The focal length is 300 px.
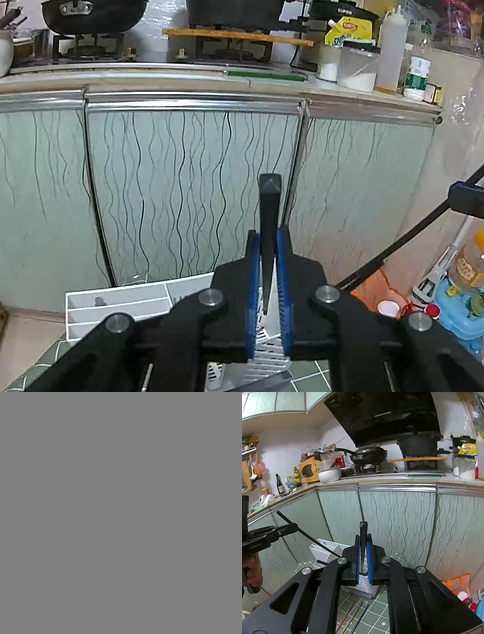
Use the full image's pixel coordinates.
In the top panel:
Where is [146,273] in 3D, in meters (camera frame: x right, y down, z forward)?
(-0.253, 0.205, 0.741)

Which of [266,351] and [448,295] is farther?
[448,295]

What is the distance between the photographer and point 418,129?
69.7 cm

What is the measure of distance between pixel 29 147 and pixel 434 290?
1.136 metres

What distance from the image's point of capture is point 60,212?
59.8 centimetres

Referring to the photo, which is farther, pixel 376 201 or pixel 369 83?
pixel 376 201

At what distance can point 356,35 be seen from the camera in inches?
30.83

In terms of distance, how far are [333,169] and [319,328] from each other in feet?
2.143

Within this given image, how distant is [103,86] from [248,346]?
562mm

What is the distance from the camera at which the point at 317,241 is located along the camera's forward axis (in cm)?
79.5

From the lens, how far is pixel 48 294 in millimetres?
714

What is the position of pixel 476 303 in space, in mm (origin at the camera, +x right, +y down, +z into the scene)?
(719, 364, 674)

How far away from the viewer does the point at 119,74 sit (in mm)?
506

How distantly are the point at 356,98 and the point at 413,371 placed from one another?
65.2 cm

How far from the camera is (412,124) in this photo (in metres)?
0.684

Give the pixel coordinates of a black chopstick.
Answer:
(269, 214)

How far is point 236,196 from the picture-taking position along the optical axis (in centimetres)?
68.0
